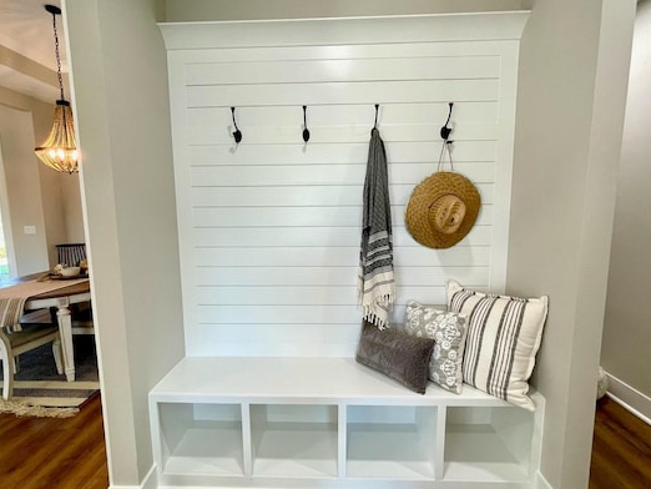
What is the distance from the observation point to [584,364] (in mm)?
1440

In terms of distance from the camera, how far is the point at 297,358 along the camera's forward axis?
2038mm

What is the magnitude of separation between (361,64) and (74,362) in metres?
3.17

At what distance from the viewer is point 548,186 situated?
5.24ft

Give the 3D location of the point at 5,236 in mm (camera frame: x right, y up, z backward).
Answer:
(-4126, 100, -4706)

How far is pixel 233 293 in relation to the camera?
6.74ft

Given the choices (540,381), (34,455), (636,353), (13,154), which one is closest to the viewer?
(540,381)

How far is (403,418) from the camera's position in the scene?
81.9 inches

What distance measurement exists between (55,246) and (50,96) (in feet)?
6.13

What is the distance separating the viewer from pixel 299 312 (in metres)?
2.06

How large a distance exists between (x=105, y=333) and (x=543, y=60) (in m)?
2.20

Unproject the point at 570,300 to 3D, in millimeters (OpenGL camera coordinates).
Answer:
(956, -218, -1435)

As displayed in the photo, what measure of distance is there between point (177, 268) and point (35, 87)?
12.2ft

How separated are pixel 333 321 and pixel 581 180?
1.31 metres

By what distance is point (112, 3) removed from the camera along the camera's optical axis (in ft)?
4.76

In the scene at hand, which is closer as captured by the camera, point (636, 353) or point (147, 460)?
point (147, 460)

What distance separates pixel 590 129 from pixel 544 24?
24.3 inches

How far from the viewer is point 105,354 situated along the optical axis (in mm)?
1497

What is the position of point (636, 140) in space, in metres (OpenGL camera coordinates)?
(1.95, 0.65, -2.34)

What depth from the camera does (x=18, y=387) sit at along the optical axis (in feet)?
8.97

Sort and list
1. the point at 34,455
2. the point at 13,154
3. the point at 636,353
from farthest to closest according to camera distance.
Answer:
the point at 13,154 > the point at 636,353 > the point at 34,455

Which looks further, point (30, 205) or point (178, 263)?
point (30, 205)

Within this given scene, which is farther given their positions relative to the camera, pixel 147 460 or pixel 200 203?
pixel 200 203
